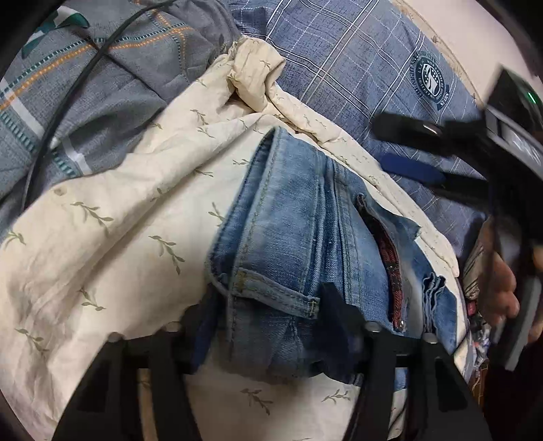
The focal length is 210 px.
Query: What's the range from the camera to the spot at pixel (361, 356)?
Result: 6.5 cm.
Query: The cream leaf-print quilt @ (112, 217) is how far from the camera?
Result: 9.7 cm.
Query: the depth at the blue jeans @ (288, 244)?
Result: 11.6 cm.
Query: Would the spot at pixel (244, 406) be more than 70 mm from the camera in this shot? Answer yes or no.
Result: Yes.
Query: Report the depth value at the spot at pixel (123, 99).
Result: 11.1 cm.
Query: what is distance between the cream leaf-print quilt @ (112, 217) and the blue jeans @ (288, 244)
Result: 10.7 cm.
